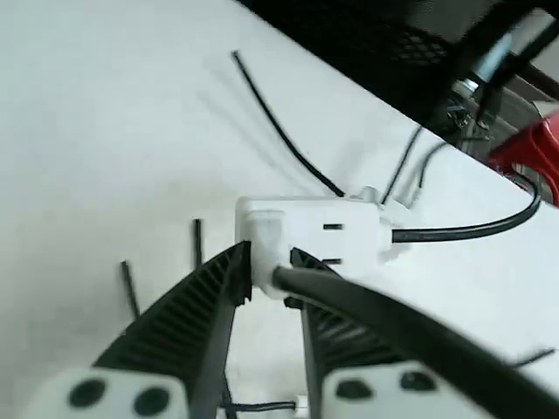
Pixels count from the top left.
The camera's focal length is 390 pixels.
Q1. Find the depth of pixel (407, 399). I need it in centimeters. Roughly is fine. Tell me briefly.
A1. Pixel (407, 399) has a depth from the camera of 7 cm.

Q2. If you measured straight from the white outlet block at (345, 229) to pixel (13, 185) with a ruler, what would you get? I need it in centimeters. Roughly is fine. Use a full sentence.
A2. distance from the white outlet block at (345, 229) to pixel (13, 185) is roughly 20 cm

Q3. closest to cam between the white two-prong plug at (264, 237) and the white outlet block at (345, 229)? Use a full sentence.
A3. Between the white two-prong plug at (264, 237) and the white outlet block at (345, 229), the lens is nearest to the white two-prong plug.

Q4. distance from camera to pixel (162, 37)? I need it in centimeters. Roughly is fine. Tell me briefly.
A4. Pixel (162, 37) lies at roughly 32 cm from the camera.

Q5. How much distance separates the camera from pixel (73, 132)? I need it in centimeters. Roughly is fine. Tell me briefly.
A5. The camera sees pixel (73, 132) at a depth of 25 cm.

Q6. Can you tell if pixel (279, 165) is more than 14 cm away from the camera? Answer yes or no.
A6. yes

